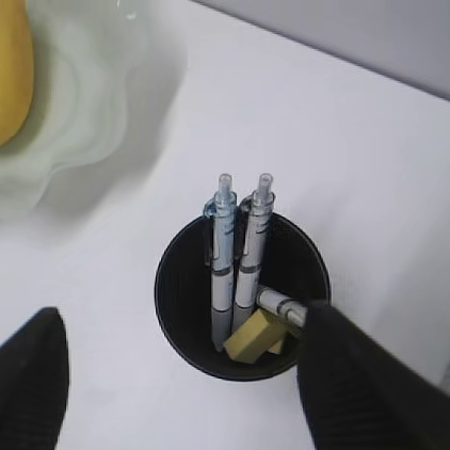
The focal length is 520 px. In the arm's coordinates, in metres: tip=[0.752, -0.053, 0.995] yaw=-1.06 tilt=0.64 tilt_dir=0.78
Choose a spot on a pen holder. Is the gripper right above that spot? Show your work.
Pen holder: pixel (186, 283)
Going straight down, the gripper lands at: (242, 339)
Error right in the image: about -0.027 m
Error up in the image: about 0.029 m
Image right, in the arm's axes = (cos(yaw), sin(yaw)) = (cos(-1.06), sin(-1.06)) = (0.489, -0.872)
Image up, in the arm's axes = (-sin(yaw), cos(yaw)) = (0.872, 0.489)
Move = error right * image right + error up * image up = -0.027 * (0.489, -0.872) + 0.029 * (0.872, 0.489) = (0.012, 0.038) m
New position = tip + move = (0.752, -0.053) + (0.012, 0.038) = (0.764, -0.015) m
Distance to move = sqrt(0.012^2 + 0.038^2) = 0.040 m
Lined up (within 0.02 m)? 0.040 >= 0.02, so no
